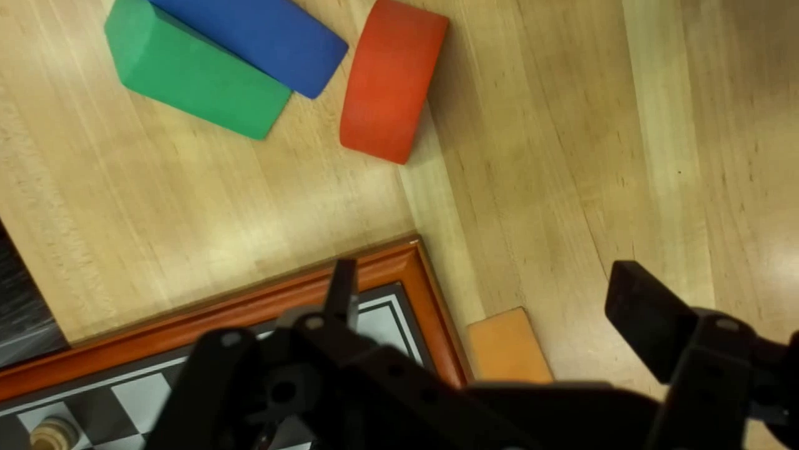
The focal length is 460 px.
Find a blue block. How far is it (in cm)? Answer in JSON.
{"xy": [267, 32], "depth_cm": 22.7}
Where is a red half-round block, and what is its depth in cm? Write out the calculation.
Position in the image: (401, 41)
Edge pixels: (351, 68), (426, 90)
Size in the image = sqrt((426 - 351)^2 + (90 - 68)^2) = 78 px
Real size ≈ 3.6 cm
Depth = focal length * real size / size in the image = 460 * 3.6 / 78 = 21.2 cm
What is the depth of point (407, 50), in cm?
21.0
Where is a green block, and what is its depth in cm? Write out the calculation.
Position in the image: (176, 67)
Edge pixels: (168, 104), (208, 40)
Size in the image = sqrt((208 - 168)^2 + (104 - 40)^2) = 75 px
Real size ≈ 3.7 cm
Depth = focal length * real size / size in the image = 460 * 3.7 / 75 = 22.7 cm
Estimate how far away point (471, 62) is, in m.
0.245
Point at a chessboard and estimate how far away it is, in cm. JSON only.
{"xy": [109, 402], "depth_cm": 30.9}
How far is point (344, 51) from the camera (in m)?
0.247
